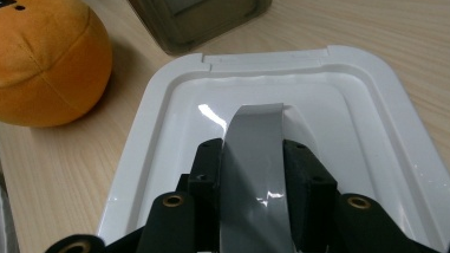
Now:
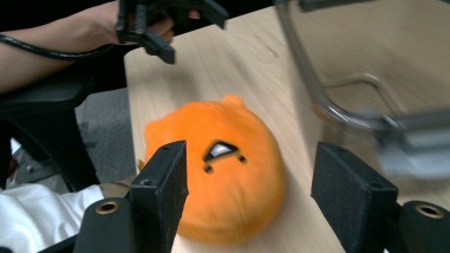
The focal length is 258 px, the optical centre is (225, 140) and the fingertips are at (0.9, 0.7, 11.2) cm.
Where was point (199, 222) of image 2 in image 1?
out of view
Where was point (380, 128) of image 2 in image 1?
out of view
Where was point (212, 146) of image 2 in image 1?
out of view
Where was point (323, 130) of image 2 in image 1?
out of view
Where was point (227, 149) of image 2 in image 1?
out of view
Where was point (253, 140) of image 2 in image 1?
out of view
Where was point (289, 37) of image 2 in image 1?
out of view
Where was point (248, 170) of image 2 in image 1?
[28, 15]
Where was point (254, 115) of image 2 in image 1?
out of view
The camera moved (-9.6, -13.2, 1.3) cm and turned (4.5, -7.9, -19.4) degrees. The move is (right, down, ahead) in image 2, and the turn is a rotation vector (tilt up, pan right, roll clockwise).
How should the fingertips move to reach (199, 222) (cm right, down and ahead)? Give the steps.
Match in image 1: out of view, so can't triangulate
Depth ≈ 18.6 cm
Right of the camera = (x - centre x) * depth / focal length = (199 - 225) * 18.6 / 258 = -1.9 cm
Down from the camera = (y - centre y) * depth / focal length = (222 - 140) * 18.6 / 258 = 5.9 cm
From the fingertips = (right, down, depth) - fingertips = (-1.9, 5.9, 18.6) - (0.9, 0.7, 11.2) = (-2.8, 5.2, 7.4) cm
Would the fingertips close on that exact spot? no
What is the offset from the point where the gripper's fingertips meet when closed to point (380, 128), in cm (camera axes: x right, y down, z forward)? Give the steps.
Match in image 1: out of view, so can't triangulate
Depth ≈ 14.7 cm
Right of the camera = (x - centre x) * depth / focal length = (380 - 225) * 14.7 / 258 = 8.8 cm
Down from the camera = (y - centre y) * depth / focal length = (128 - 140) * 14.7 / 258 = -0.7 cm
From the fingertips = (right, down, depth) - fingertips = (8.8, -0.7, 14.7) - (0.9, 0.7, 11.2) = (7.9, -1.4, 3.5) cm
Would the fingertips close on that exact spot? no
